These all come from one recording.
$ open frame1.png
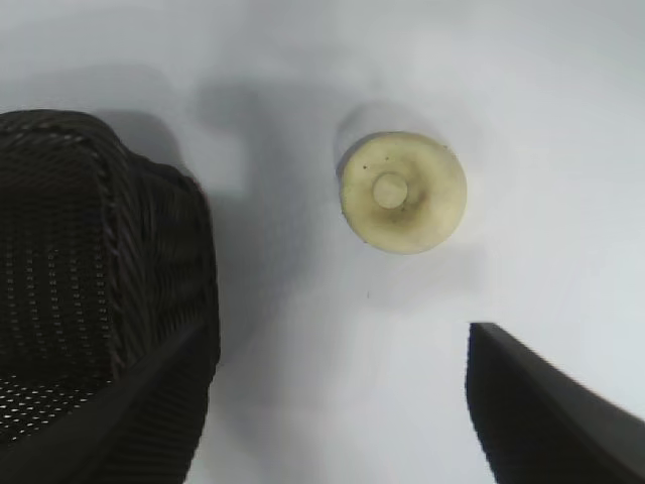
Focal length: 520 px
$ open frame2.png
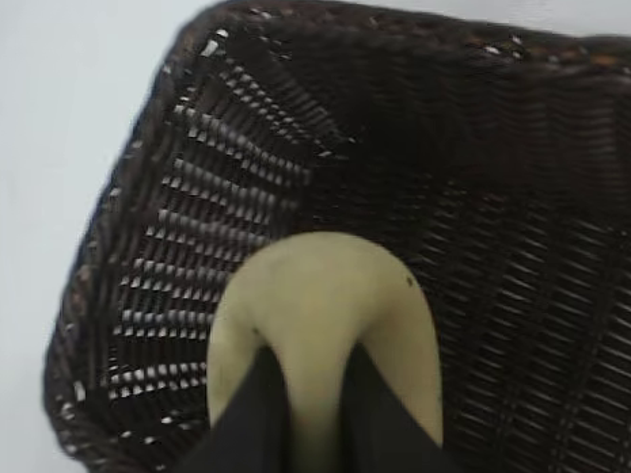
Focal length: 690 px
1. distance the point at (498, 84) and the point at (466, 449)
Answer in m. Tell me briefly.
Roughly 0.146 m in a straight line.
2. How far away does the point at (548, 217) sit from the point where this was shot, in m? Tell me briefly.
0.291 m.
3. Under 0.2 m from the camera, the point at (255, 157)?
No
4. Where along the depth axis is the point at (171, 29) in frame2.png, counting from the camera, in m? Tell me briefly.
Depth: 0.446 m.
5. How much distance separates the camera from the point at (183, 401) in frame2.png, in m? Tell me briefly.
0.298 m.
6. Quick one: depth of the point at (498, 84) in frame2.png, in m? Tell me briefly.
Estimated at 0.220 m.
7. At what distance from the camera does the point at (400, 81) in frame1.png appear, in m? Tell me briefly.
0.283 m from the camera.
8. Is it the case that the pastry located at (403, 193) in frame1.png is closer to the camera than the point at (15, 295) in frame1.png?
Yes
